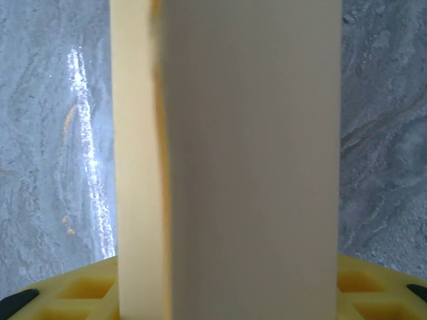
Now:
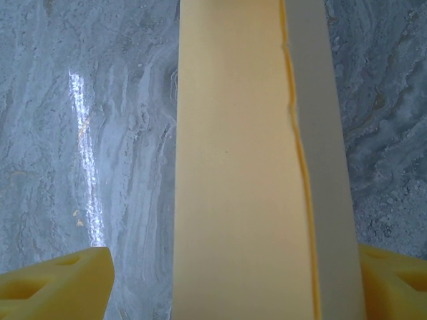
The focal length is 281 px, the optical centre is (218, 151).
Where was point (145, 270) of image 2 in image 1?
hidden
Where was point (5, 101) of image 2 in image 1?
out of view
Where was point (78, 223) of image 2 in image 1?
[68, 231]
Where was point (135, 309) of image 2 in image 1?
out of view
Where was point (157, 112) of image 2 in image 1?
hidden
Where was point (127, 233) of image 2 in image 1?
hidden
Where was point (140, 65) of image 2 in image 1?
hidden
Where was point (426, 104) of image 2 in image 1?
out of view
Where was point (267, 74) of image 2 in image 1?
moved
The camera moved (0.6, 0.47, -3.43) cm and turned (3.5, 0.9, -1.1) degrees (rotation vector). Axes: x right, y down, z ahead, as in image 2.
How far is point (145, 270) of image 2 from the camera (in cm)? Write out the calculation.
Same point in image 1: hidden, so can't triangulate
Depth by eye ≈ 18.9 cm
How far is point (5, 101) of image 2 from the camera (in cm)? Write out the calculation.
Same point in image 1: out of view, so can't triangulate
Depth by eye ≈ 19.3 cm
